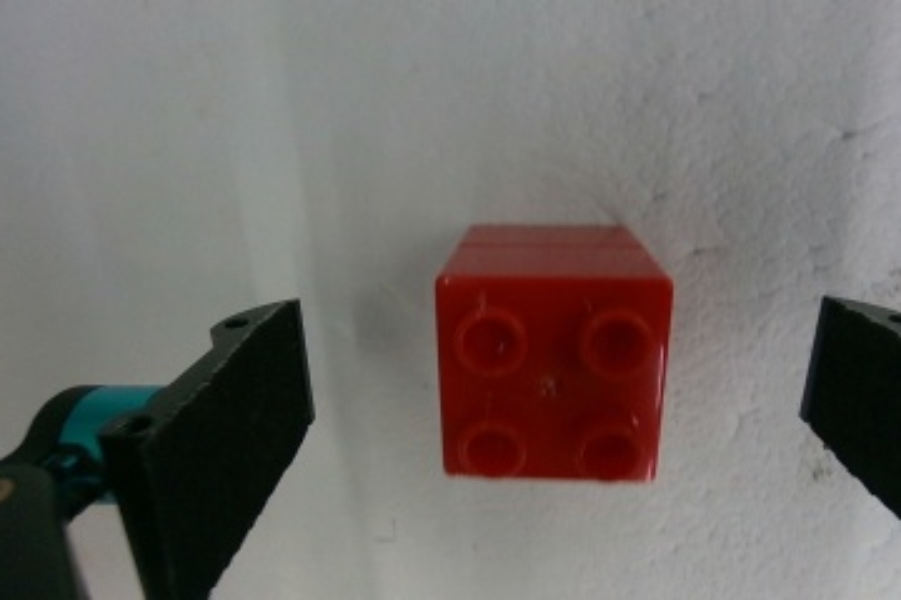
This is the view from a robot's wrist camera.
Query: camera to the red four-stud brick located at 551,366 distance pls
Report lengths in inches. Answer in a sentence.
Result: The depth of the red four-stud brick located at 551,366 is 3.1 in.
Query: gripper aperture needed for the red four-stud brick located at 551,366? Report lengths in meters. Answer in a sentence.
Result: The red four-stud brick located at 551,366 has a width of 0.033 m.
